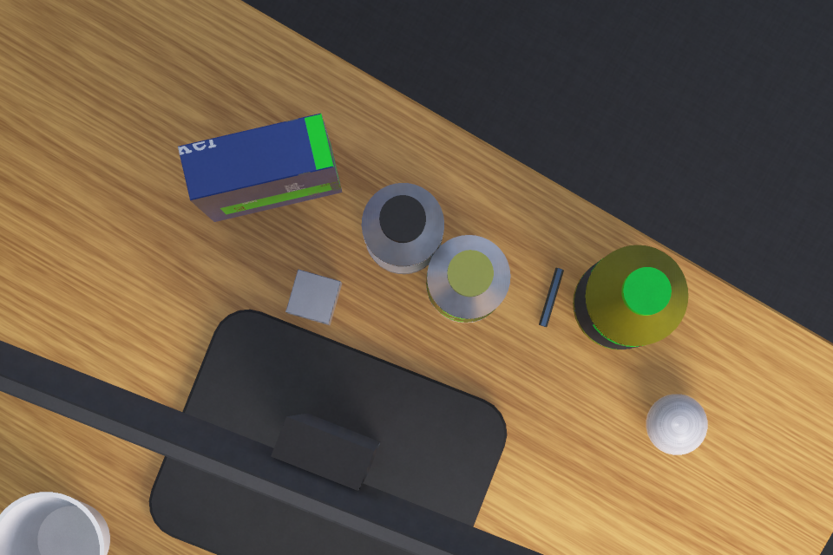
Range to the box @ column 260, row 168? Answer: 1.43 metres
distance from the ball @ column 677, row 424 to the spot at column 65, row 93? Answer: 0.49 metres
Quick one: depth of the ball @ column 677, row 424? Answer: 1.56 metres
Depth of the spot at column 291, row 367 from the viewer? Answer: 1.59 metres
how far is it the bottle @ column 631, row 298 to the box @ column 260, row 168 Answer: 0.25 metres
